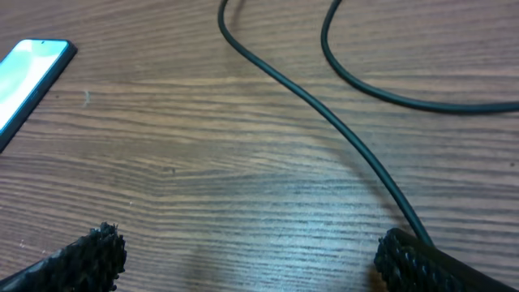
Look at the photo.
I need to point straight at the phone seen at (33, 65). How much left/right, how much up/down? Roughly is fine. 8 in left and 1 in up.
